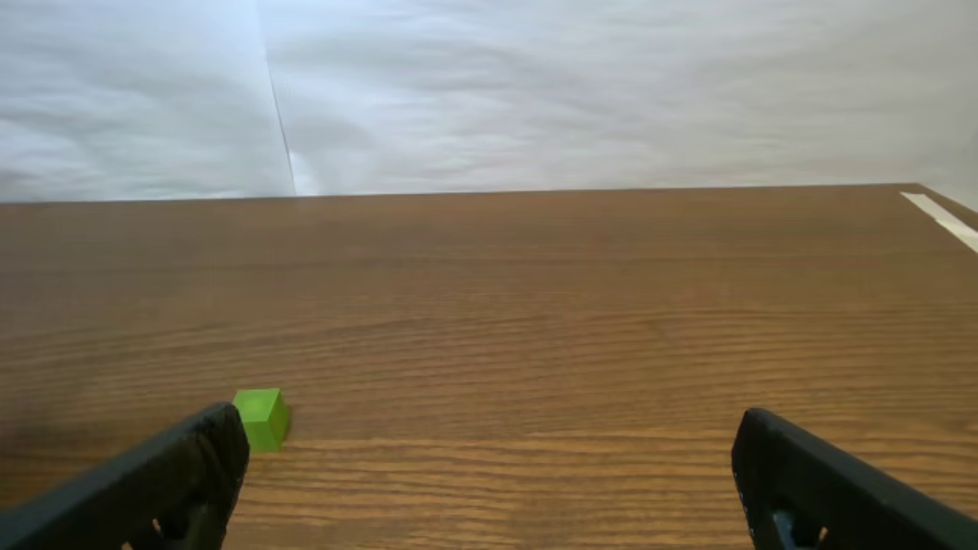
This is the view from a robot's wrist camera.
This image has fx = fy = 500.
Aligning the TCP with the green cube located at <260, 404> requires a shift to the left.
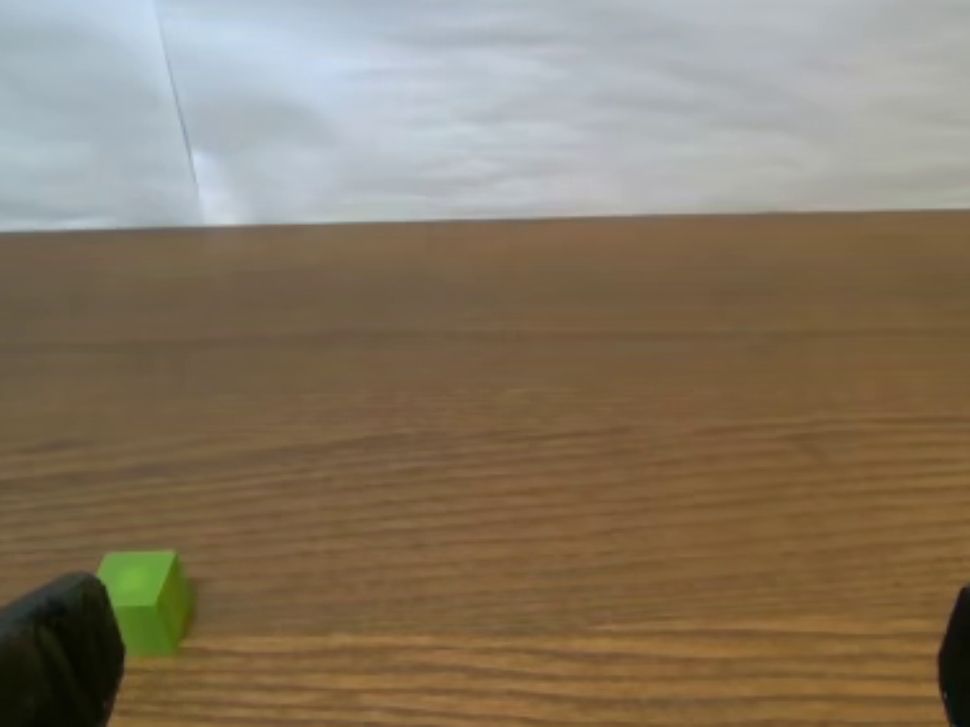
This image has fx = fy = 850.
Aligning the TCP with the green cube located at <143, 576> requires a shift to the left.
